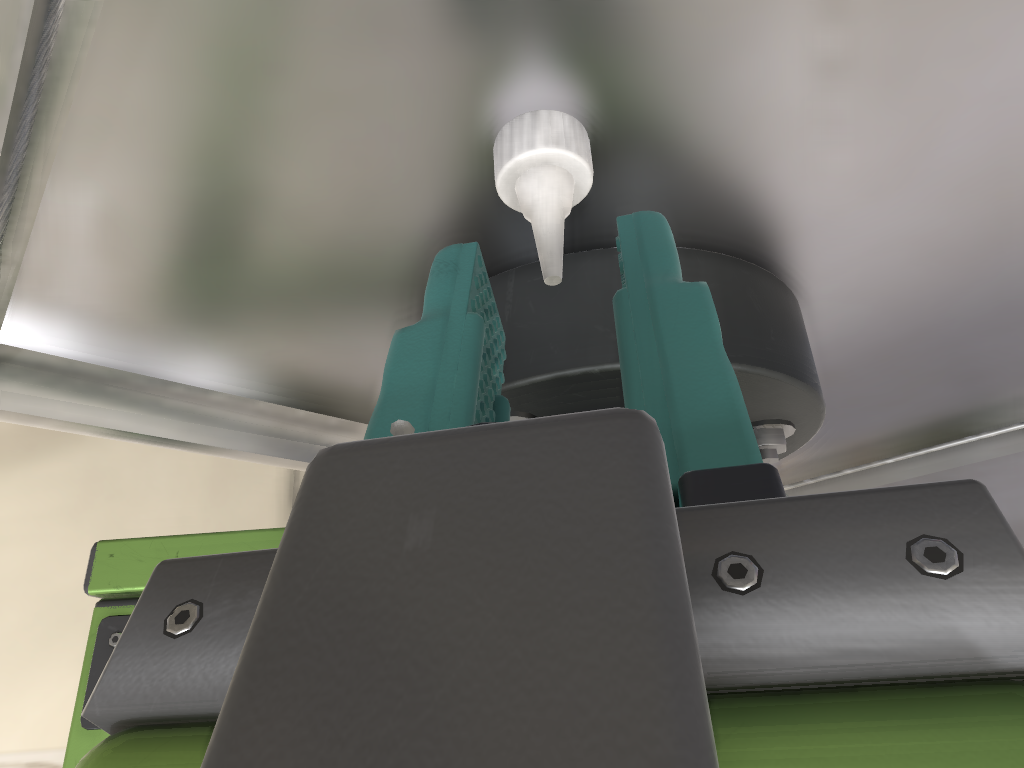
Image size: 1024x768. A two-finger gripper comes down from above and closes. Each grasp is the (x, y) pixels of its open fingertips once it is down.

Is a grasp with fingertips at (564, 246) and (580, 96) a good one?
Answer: Yes

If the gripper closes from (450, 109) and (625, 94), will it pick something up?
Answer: No

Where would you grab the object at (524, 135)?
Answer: [[468, 188], [620, 171]]

